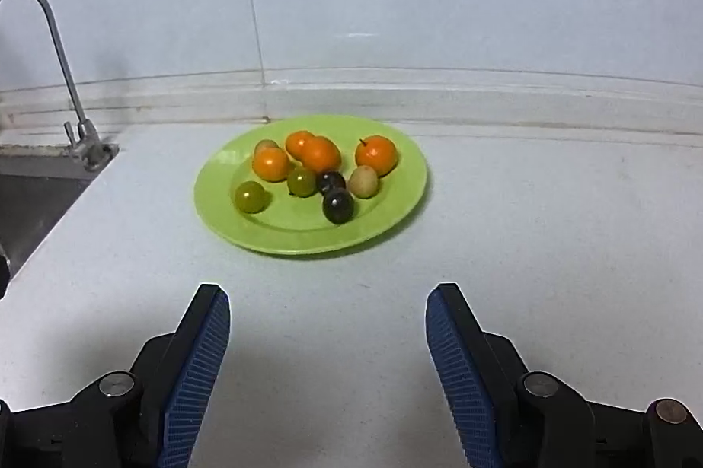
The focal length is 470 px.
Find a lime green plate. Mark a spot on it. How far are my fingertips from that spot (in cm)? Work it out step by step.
Where the fingertips would meet: at (330, 296), depth ≈ 12.9 cm
Lime green plate: at (292, 227), depth ≈ 40.0 cm
Ahead = object depth - fingertip depth = 40.0 - 12.9 = 27.1 cm
Right of the fingertips ≈ -3.0 cm
Down from the fingertips ≈ 1.5 cm
Total distance = sqrt(ahead^2 + right^2 + down^2) = sqrt(27.1^2 + (-3.0)^2 + 1.5^2) = 27.3 cm
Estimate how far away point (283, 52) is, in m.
0.541
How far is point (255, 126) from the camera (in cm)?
57.4
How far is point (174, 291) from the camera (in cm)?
35.3
